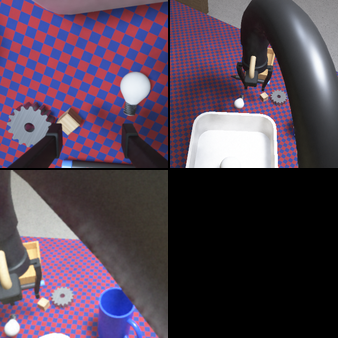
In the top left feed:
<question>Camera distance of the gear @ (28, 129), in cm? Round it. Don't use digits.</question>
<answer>Twenty centimetres.</answer>
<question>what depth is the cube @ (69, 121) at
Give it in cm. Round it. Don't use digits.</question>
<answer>Eighteen centimetres.</answer>
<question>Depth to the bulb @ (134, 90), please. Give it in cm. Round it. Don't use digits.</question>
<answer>Sixteen centimetres.</answer>
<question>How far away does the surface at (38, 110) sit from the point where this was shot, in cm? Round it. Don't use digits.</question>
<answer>Nineteen centimetres.</answer>
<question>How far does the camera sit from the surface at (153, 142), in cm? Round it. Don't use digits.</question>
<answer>Twenty centimetres.</answer>
